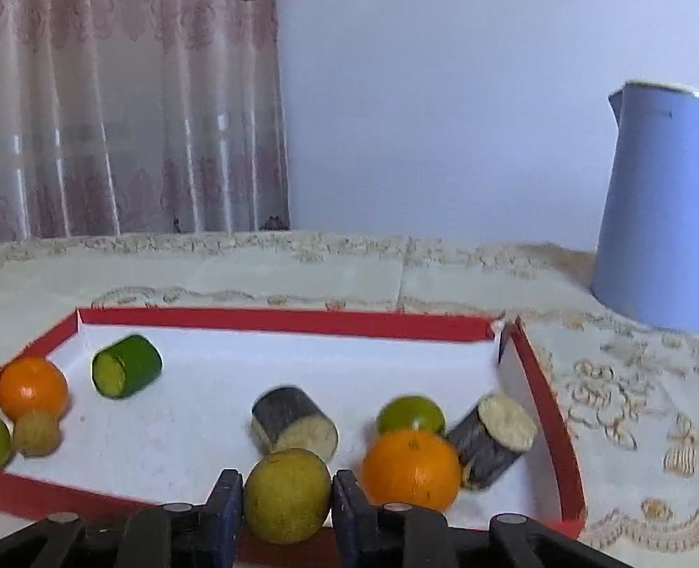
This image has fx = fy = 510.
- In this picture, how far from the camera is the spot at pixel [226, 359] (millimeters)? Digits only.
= 347
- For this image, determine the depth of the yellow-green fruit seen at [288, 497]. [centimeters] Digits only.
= 11.4
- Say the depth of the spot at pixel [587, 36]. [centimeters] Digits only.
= 90.7
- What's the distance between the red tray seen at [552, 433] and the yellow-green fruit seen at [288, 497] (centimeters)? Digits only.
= 16.5
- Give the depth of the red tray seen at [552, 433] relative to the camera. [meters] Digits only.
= 0.232
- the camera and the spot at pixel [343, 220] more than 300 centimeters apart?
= No.
